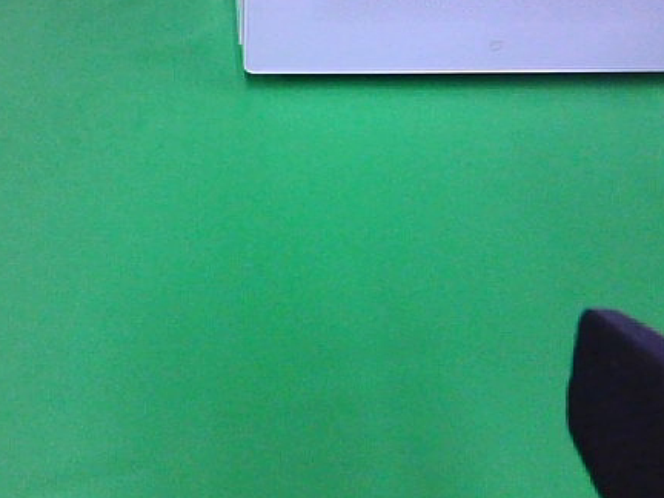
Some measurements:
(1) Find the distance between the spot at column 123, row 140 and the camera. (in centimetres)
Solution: About 48.6 cm.
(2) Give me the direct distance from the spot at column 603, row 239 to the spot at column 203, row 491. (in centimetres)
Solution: About 26.9 cm.
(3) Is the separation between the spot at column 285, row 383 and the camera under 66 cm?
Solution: Yes.
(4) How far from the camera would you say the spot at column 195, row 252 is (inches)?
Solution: About 17.3 in.
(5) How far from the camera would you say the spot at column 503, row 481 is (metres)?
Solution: About 0.378 m.
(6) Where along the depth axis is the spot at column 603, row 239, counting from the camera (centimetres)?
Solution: About 46.5 cm.
